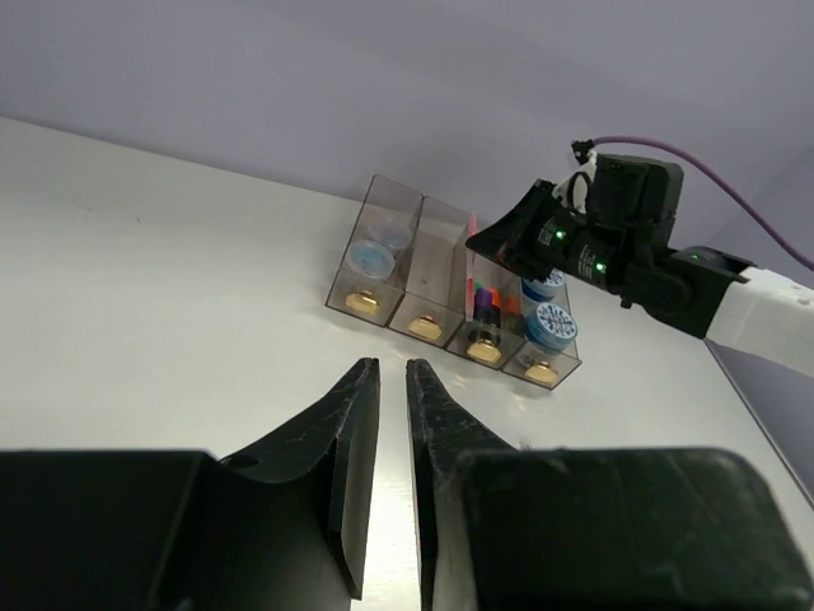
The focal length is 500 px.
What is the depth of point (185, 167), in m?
0.657
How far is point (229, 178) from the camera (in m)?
0.677
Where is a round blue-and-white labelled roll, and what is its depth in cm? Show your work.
Position in the image: (550, 325)
Endpoints: (528, 315), (574, 338)
Size in pixels = sqrt((574 - 528)^2 + (338 - 315)^2) = 51 px
Actual size ≈ 6.3 cm
Distance from the camera = focal length * actual size / size in pixels = 500 * 6.3 / 51 = 61.8 cm
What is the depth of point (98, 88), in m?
0.590
